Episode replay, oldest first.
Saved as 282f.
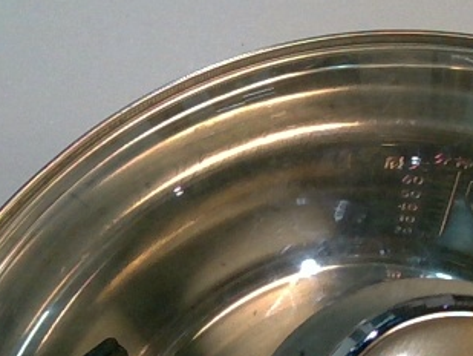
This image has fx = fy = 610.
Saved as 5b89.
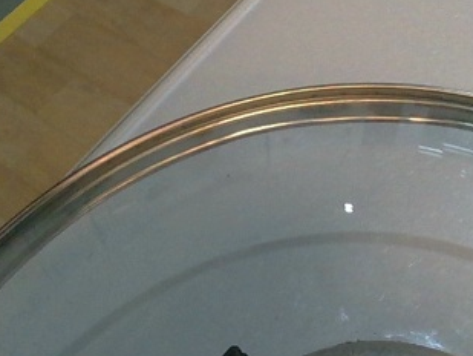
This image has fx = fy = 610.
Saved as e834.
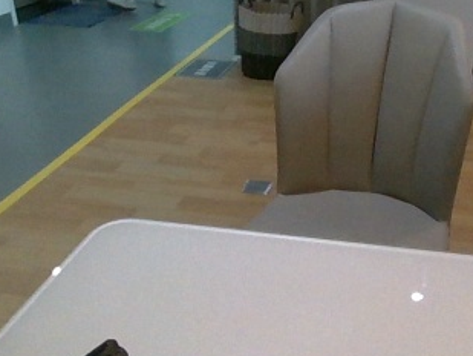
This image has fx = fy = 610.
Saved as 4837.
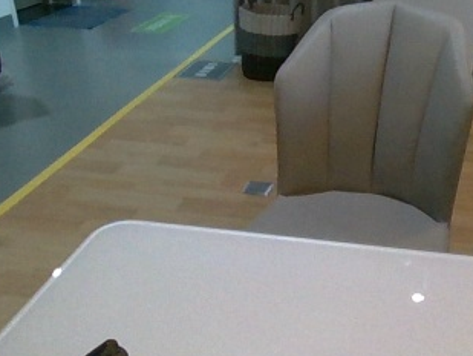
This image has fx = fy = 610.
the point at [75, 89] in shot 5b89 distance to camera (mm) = 1323
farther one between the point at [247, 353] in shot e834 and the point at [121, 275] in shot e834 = point at [121, 275] in shot e834
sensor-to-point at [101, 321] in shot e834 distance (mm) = 681
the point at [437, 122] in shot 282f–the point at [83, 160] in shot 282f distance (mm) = 95
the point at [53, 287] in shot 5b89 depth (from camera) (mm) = 174
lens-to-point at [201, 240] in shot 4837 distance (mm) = 826
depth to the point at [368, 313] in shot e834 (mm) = 669
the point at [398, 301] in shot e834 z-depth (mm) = 686
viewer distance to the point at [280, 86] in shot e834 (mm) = 1453
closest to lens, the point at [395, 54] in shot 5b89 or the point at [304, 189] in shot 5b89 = point at [304, 189] in shot 5b89
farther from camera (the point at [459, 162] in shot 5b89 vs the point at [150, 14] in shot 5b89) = point at [150, 14] in shot 5b89
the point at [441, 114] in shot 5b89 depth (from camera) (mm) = 171
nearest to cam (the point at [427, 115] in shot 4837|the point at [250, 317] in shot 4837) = point at [250, 317] in shot 4837
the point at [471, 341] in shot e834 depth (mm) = 618
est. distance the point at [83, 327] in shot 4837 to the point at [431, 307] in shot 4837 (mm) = 386
